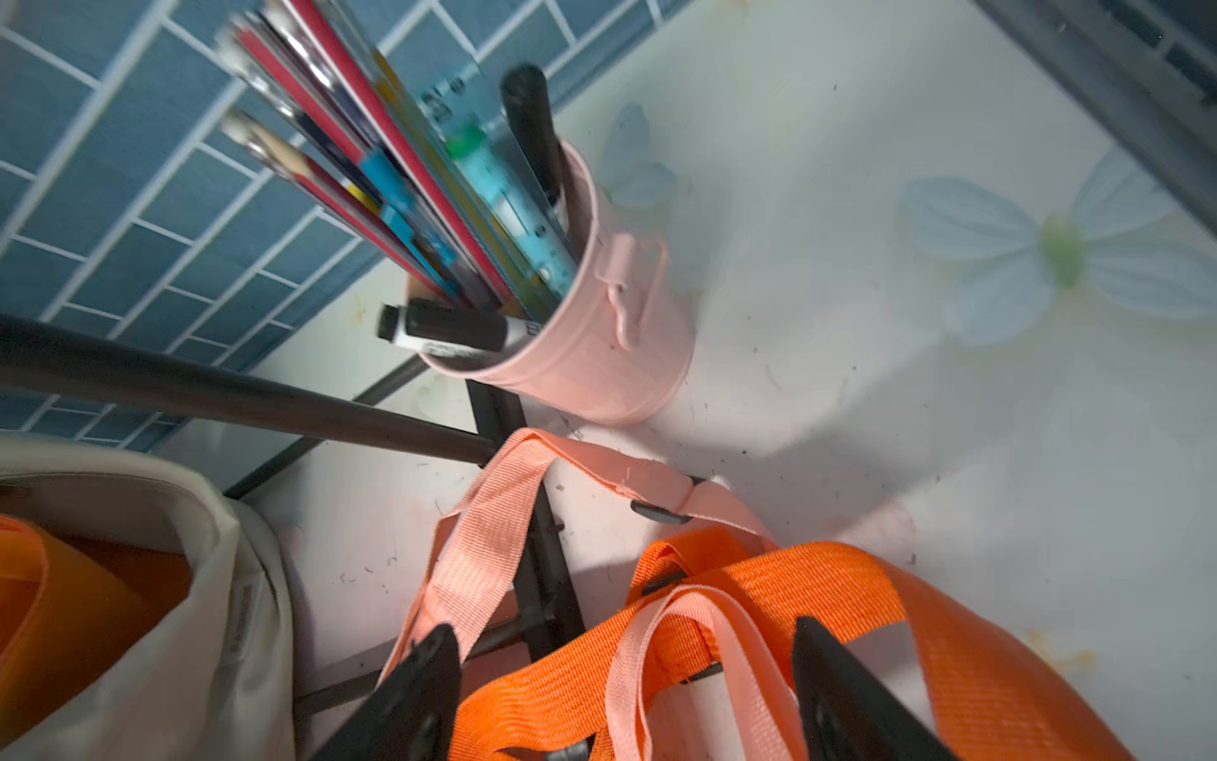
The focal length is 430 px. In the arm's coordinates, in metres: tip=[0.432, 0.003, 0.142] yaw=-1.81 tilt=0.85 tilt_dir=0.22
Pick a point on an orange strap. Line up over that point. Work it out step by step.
Orange strap: pixel (757, 581)
Going straight down, the gripper lands at: (715, 589)
Offset right in the image ≈ 0.017 m
Offset up in the image ≈ 0.003 m
Image right, in the arm's axes = (cos(yaw), sin(yaw)) = (cos(-1.81), sin(-1.81)) = (-0.237, -0.972)
Image up, in the arm's axes = (-sin(yaw), cos(yaw)) = (0.972, -0.237)
Move = offset right * image right + offset up * image up = 0.017 * (-0.237, -0.972) + 0.003 * (0.972, -0.237) = (-0.001, -0.017) m
Goal = tip + move = (0.432, 0.003) + (-0.001, -0.017) = (0.431, -0.014) m
Distance to move = sqrt((-0.001)^2 + (-0.017)^2) = 0.017 m
Lined up before moving (within 0.02 m)? 0.017 < 0.02, so yes
